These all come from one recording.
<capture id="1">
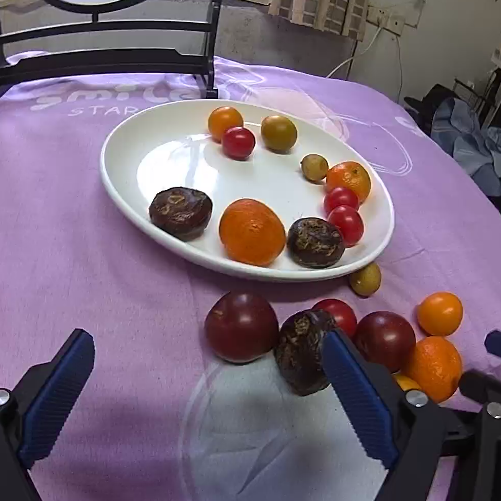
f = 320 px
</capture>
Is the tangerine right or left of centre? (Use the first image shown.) right
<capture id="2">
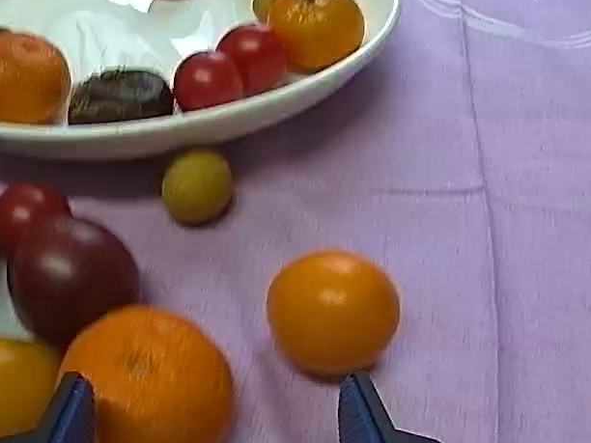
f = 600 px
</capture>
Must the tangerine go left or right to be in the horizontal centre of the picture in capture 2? right
